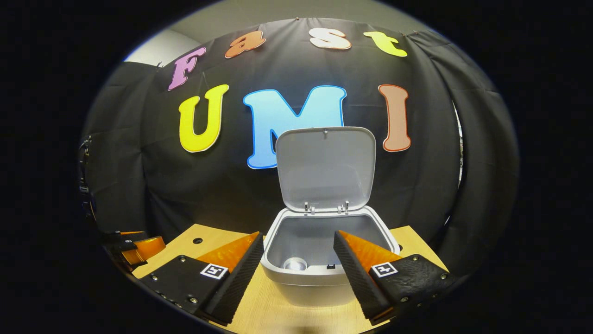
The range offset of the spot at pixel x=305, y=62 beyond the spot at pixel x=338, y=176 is 0.12 meters.
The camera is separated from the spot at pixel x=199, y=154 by 0.48 meters.
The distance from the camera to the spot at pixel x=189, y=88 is 0.44 meters.
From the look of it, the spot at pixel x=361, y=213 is 0.28 meters from the camera.
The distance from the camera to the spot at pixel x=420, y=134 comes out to 0.41 meters.
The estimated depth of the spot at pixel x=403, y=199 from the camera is 0.48 meters.
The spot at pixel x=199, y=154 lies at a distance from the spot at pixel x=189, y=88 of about 0.39 meters.
